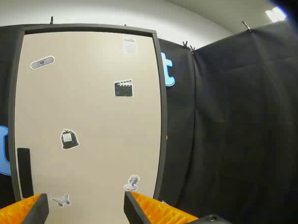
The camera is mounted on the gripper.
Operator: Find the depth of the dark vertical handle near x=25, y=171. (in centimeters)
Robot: 28.3 cm.
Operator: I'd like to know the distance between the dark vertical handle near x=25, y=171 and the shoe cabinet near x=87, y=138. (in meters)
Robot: 0.185 m.
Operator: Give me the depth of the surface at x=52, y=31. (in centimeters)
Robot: 35.4 cm.
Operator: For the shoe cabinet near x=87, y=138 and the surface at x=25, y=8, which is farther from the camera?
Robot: The surface at x=25, y=8.
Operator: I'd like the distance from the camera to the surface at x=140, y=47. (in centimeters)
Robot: 44.0 cm.
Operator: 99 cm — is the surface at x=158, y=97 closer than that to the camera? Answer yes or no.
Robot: Yes.
